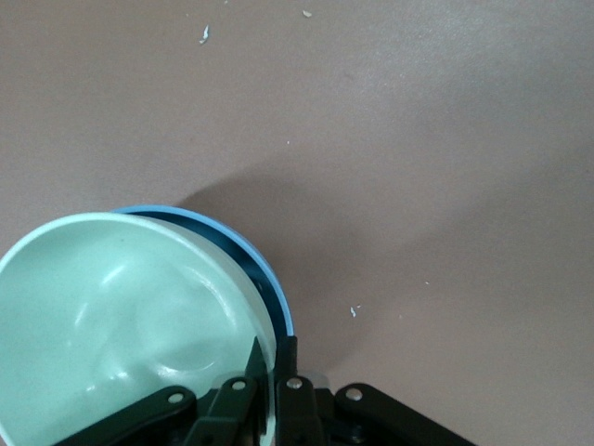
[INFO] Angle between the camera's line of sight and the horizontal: 82 deg
